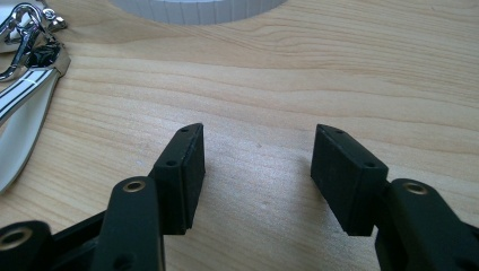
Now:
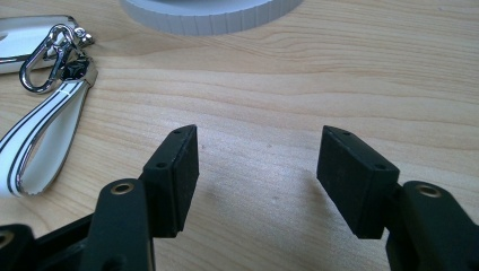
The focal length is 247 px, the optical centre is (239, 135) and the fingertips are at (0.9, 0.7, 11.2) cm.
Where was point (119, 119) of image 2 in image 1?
[93, 113]
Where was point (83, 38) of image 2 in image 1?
[53, 21]
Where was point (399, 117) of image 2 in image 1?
[394, 118]
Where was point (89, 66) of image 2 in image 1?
[60, 53]
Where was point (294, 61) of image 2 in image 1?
[286, 56]
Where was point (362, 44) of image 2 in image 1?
[356, 41]
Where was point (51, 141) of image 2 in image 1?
[13, 136]
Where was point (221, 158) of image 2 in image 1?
[207, 158]
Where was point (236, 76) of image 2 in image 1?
[224, 69]
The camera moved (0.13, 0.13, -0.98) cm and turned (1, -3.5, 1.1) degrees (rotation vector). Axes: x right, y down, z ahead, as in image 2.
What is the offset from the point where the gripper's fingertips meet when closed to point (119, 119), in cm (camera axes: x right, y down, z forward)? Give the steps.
Same point in image 1: (93, 113)
Lens distortion: small
With the camera's turn undone = (93, 113) rotated by (-1, 3.5, -1.1) degrees = (113, 121)
Parallax in x = 113 − 119 = -6 px, too small to triangulate
Depth ≈ 13.8 cm
Right of the camera = (x − centre x) × depth / focal length = (119 − 239) × 13.8 / 247 = -6.7 cm
Down from the camera = (y − centre y) × depth / focal length = (119 − 135) × 13.8 / 247 = -0.9 cm
From the fingertips = (right, down, depth) − fingertips = (-6.7, -0.9, 13.8) − (0.9, 0.7, 11.2) = (-7.6, -1.6, 2.6) cm
Between the fingers? no
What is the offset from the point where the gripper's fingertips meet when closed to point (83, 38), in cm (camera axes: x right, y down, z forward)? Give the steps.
Same point in image 1: (53, 21)
Lens distortion: small
With the camera's turn undone = (53, 21) rotated by (-1, 3.5, -1.1) degrees = (75, 34)
Parallax in x = 75 − 83 = -8 px, too small to triangulate
Depth ≈ 16.2 cm
Right of the camera ≈ -10.4 cm
Down from the camera ≈ -6.4 cm
From the fingertips = (right, down, depth) − fingertips = (-10.4, -6.4, 16.2) − (0.9, 0.7, 11.2) = (-11.3, -7.1, 5.0) cm
Between the fingers? no
